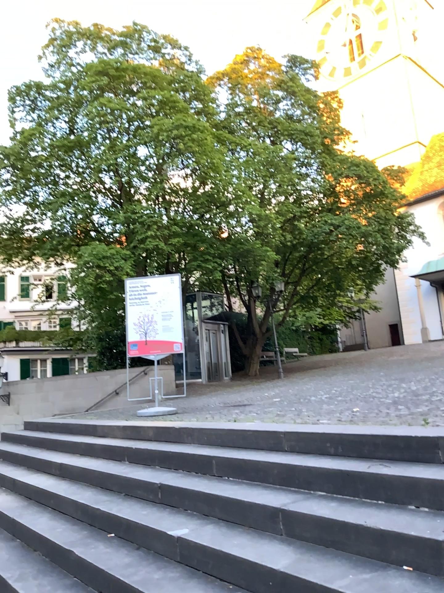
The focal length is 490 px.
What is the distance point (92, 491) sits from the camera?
4.16m

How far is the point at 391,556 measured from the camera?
2.11 m

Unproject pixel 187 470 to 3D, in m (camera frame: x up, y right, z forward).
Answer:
(-1.43, -0.27, 3.92)

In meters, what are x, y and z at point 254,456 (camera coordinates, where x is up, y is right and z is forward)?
(-1.14, 0.23, 3.36)

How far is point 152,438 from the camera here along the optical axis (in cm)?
482

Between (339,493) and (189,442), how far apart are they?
72.2 inches

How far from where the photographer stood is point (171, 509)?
10.9 feet

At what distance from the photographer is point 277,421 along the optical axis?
3957mm

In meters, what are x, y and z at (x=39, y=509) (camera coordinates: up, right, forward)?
(-1.91, -1.58, 4.27)

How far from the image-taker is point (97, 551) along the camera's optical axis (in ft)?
10.2

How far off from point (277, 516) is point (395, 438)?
80 centimetres

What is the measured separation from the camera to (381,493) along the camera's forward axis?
2.53 meters

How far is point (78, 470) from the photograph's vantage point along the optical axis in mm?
4672

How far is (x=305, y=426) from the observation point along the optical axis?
3473mm
